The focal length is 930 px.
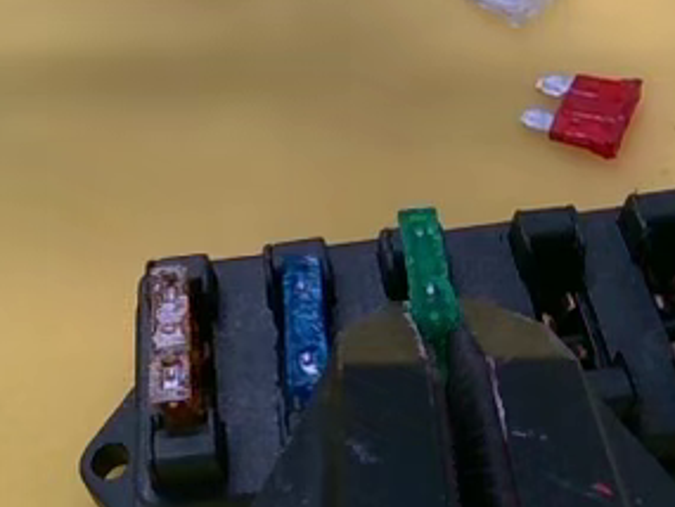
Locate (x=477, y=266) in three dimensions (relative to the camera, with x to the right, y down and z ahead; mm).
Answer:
(18, 2, 120)

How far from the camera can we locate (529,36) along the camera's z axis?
197mm

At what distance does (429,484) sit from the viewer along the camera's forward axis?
0.213 feet

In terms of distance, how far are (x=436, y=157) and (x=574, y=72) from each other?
0.037m

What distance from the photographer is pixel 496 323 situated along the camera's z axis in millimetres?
92

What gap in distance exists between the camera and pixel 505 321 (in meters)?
0.093

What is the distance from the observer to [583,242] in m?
0.126

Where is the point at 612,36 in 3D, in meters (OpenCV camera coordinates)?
(0.059, -0.046, 0.195)

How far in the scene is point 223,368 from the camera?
11.8 cm

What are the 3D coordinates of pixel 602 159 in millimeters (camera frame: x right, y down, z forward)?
(50, -17, 173)

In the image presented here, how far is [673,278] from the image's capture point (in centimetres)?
12.4

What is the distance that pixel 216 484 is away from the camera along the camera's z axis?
10.7 centimetres

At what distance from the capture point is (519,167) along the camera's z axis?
174 millimetres
